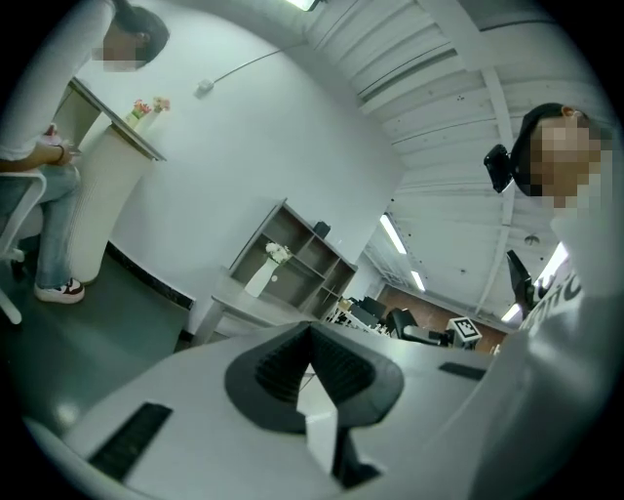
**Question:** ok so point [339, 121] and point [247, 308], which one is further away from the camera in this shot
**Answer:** point [339, 121]

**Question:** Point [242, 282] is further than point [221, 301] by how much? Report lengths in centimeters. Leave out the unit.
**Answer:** 35.4

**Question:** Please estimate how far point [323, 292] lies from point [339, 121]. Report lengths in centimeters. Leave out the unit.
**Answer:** 155.8

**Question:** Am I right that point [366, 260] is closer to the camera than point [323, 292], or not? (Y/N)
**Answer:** N.

